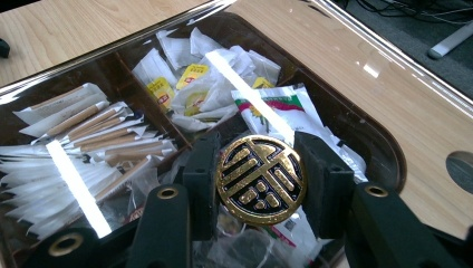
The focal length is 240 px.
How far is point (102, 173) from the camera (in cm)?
17.5
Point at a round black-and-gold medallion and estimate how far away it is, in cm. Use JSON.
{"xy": [260, 180], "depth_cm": 8.9}
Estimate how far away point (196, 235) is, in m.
0.074
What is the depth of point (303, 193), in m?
0.085
